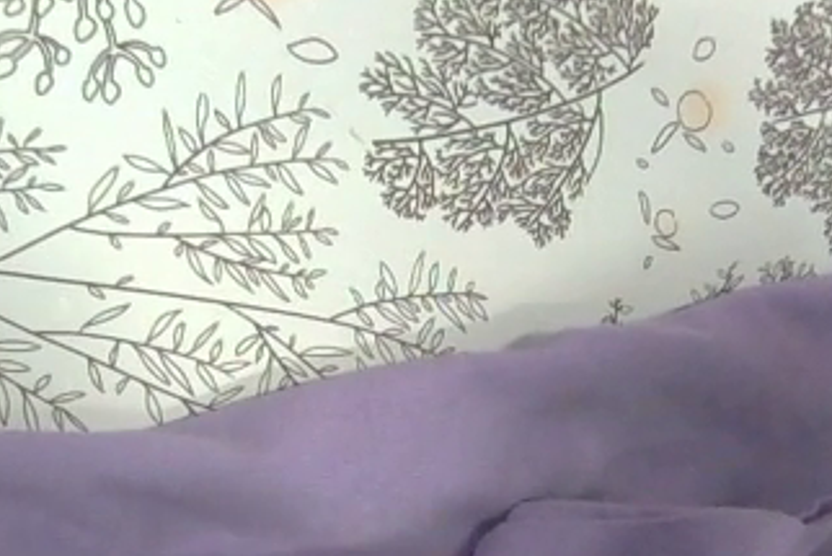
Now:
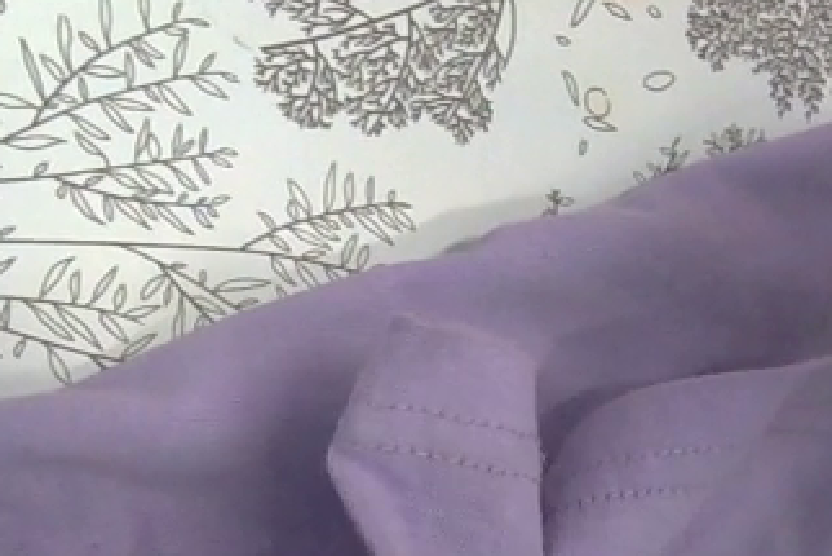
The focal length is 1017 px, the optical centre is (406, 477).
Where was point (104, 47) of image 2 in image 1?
[235, 126]
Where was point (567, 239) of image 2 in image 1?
[623, 346]
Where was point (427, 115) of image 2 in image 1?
[512, 217]
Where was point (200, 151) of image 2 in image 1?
[306, 227]
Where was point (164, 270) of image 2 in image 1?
[259, 330]
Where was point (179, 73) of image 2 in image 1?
[297, 156]
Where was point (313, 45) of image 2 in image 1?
[419, 144]
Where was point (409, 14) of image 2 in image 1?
[508, 125]
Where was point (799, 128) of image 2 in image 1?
out of view
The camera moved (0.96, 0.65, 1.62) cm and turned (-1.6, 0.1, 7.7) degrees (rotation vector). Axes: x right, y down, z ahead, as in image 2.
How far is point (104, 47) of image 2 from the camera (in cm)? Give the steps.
Match in image 1: (235, 126)
Lens distortion: small
With the camera's turn undone = (235, 126) rotated by (1.6, -0.1, -7.7) degrees = (184, 120)
Parallax in x = 184 - 104 = 80 px
Pixels from centre = 184 - 406 = -222 px
Depth = (focal length · move right - pixels from centre · move ahead) / parallax = (1017 · 0.96 - (-222) · 1.62) / 80 = (976.32 - (-359.64)) / 80 = 1335.96 / 80 = 16.7 cm
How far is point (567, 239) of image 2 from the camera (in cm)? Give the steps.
Match in image 1: (623, 346)
Lens distortion: small
With the camera's turn undone = (623, 346) rotated by (1.6, -0.1, -7.7) degrees = (601, 289)
Parallax in y = 289 - 239 = 50 px
Pixels from centre = 289 - 477 = -188 px
Depth = (focal length · move down - pixels from centre · move ahead) / parallax = (1017 · 0.65 - (-188) · 1.62) / 50 = (661.05 - (-304.56)) / 50 = 965.61 / 50 = 19.3 cm
